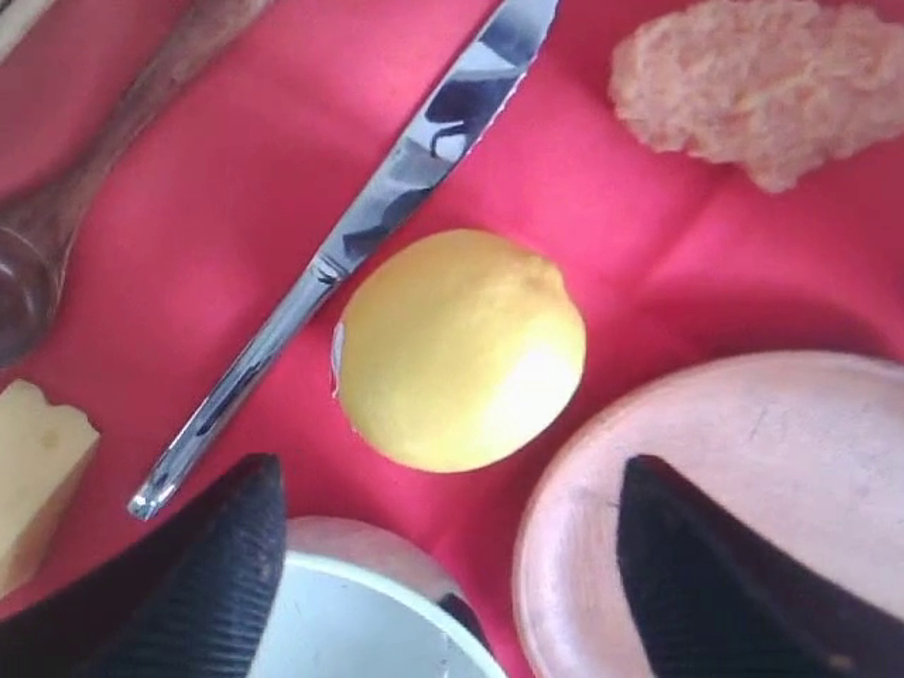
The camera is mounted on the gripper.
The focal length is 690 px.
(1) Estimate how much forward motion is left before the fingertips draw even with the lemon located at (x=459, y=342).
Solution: 0.039 m
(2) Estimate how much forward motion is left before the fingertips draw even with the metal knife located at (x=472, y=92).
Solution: 0.089 m
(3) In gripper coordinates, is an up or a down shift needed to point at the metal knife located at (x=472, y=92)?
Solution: up
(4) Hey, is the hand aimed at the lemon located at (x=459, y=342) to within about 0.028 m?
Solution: yes
